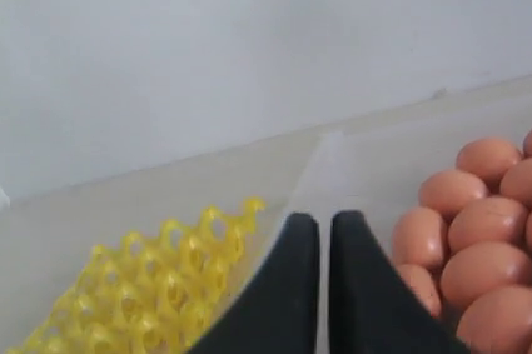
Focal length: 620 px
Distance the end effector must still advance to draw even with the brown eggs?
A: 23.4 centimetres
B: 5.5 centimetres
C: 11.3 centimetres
A
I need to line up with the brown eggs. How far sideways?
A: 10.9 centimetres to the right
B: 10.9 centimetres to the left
A
